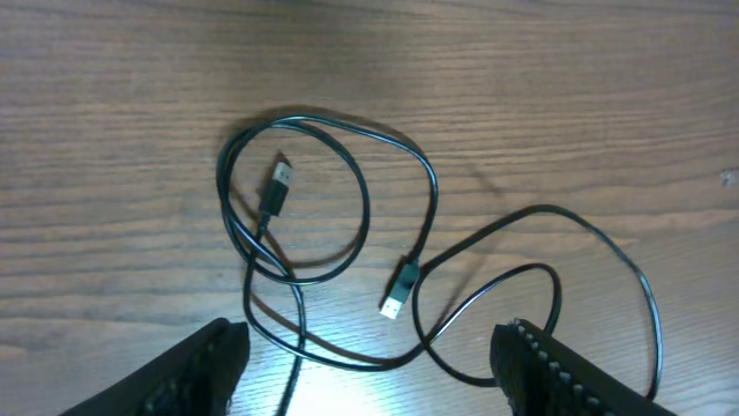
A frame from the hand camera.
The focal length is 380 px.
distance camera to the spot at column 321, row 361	10 inches
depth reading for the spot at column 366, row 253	10 inches
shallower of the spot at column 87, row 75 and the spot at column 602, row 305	the spot at column 87, row 75
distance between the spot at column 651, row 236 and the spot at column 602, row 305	3 inches
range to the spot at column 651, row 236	13 inches
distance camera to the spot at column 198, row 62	9 inches
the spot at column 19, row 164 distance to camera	8 inches
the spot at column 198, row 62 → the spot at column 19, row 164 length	5 inches
